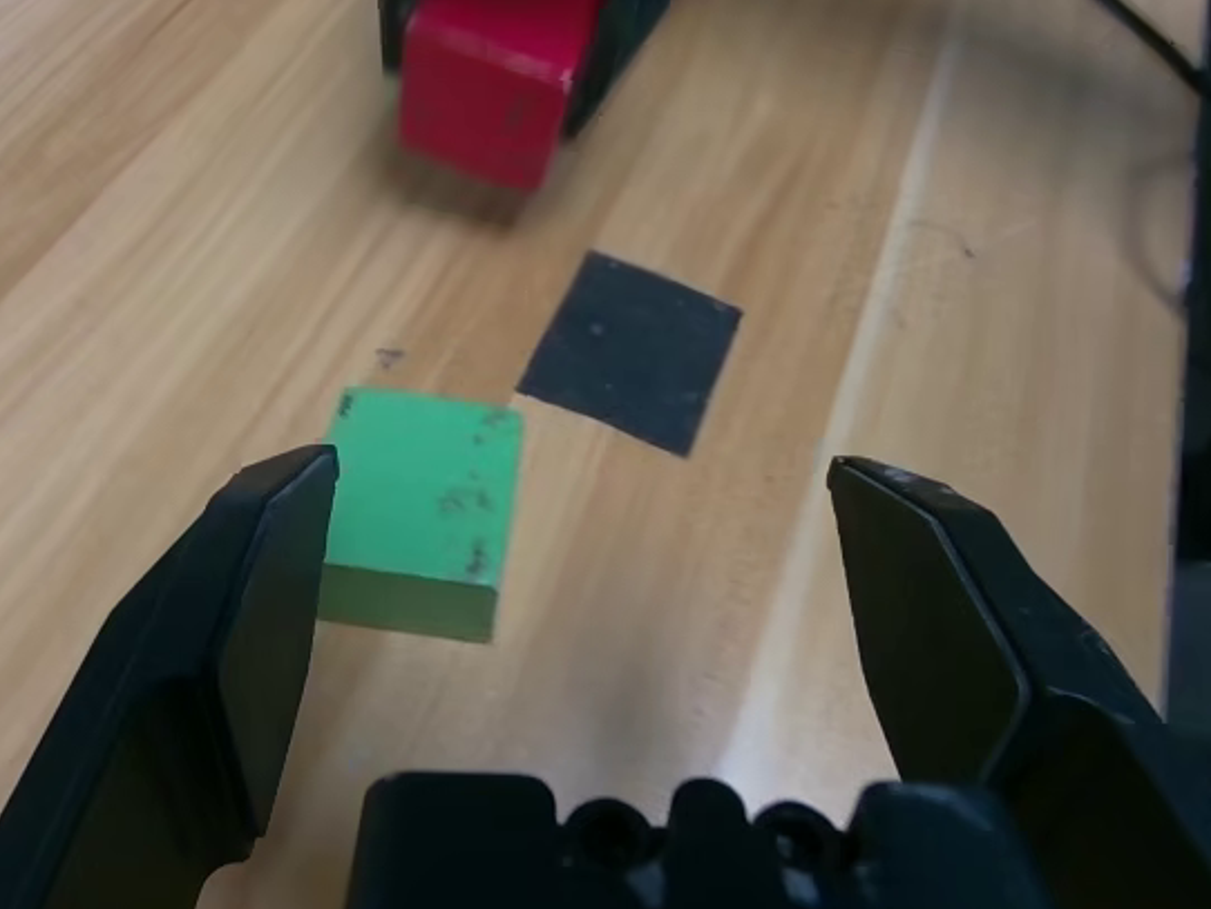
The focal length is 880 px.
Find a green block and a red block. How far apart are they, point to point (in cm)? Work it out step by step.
Green block: pixel (421, 521), depth: about 17.0 cm
Red block: pixel (506, 18), depth: about 20.5 cm
Difference in the image plane: about 11.5 cm
Depth difference = 20.5 - 17.0 = 3.5 cm
Distance = sqrt(difference in the image plane^2 + depth difference^2) = sqrt(11.5^2 + 3.5^2) = 12.0 cm
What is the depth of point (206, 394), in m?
0.226
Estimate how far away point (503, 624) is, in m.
0.201
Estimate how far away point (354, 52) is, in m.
0.294
